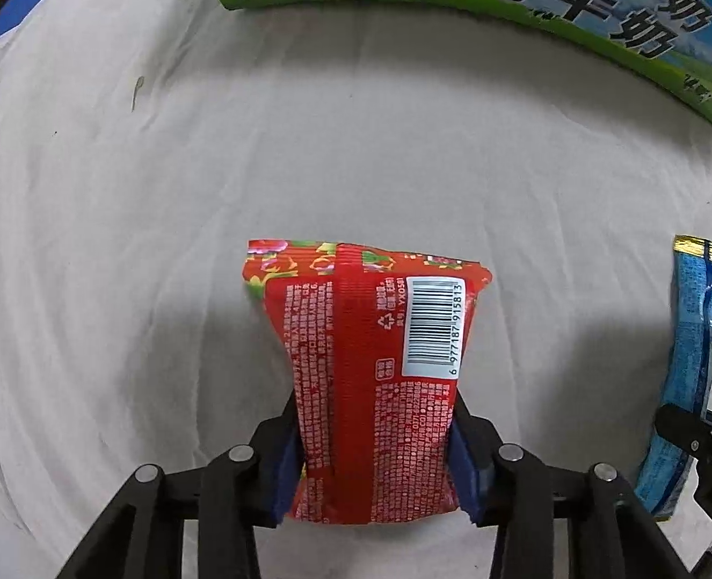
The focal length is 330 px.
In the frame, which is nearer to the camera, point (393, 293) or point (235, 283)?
point (393, 293)

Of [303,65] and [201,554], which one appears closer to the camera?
[201,554]

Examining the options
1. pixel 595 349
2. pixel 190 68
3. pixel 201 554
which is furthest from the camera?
pixel 190 68

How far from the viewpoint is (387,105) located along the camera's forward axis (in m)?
0.13

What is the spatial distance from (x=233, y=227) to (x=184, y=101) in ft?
0.29

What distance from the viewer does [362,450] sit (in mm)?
82

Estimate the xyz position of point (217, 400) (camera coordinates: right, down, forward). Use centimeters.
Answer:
(-5.8, 4.6, 12.2)

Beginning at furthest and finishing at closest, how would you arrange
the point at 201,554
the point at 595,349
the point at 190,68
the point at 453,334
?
the point at 190,68
the point at 595,349
the point at 453,334
the point at 201,554

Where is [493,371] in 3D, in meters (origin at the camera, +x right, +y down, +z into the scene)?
(0.054, 0.032, 0.117)

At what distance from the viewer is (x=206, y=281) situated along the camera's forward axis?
0.13m

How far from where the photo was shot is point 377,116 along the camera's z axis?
132 millimetres

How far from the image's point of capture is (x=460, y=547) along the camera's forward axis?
108mm

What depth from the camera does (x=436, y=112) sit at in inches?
5.14

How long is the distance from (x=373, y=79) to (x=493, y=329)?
0.414 feet

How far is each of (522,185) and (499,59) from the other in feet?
0.26

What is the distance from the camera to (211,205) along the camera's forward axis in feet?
0.43

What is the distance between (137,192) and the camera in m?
0.14

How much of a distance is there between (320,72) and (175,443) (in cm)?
18.9

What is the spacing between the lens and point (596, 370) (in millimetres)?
113

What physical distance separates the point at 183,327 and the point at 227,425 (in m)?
0.04

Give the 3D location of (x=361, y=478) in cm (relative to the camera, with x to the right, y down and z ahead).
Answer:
(0.1, 5.5, 8.3)

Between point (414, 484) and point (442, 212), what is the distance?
101 millimetres
